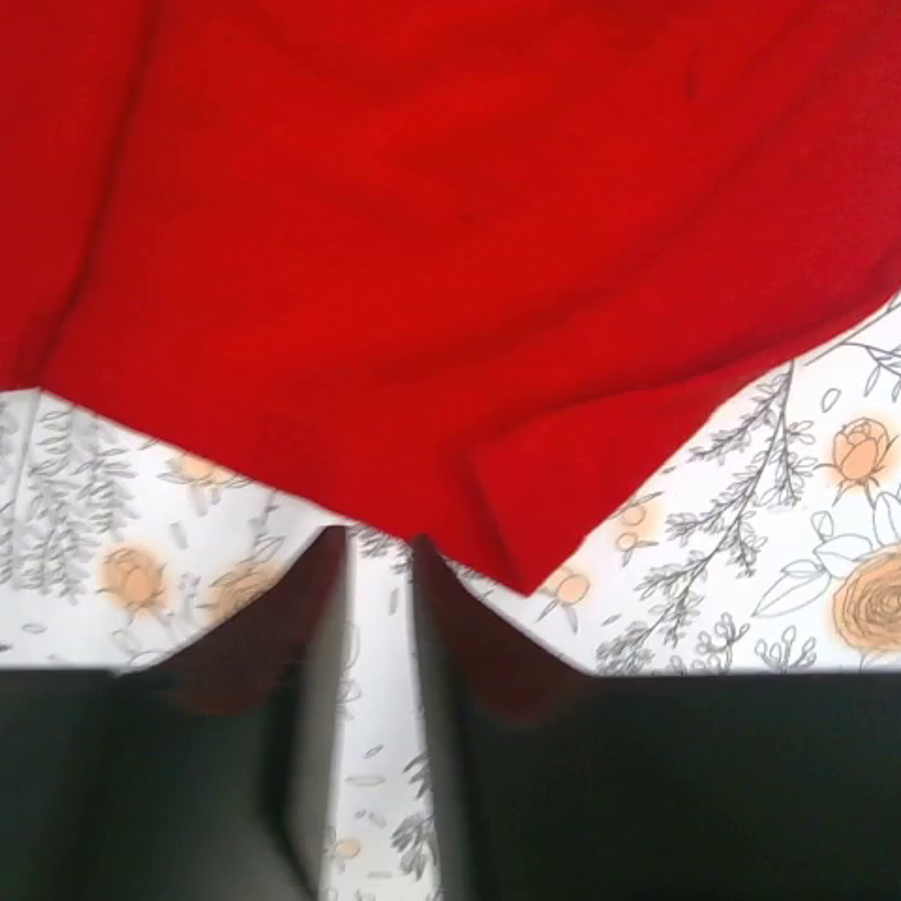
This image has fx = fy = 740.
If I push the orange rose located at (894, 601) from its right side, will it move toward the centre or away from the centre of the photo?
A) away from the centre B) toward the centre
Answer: B
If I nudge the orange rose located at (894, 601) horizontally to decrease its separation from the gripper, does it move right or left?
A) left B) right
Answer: A
